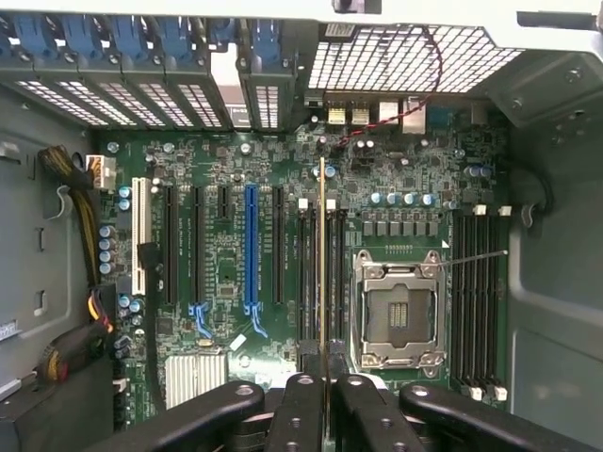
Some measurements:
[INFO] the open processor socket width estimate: 3 inches
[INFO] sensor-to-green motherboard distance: 11 inches
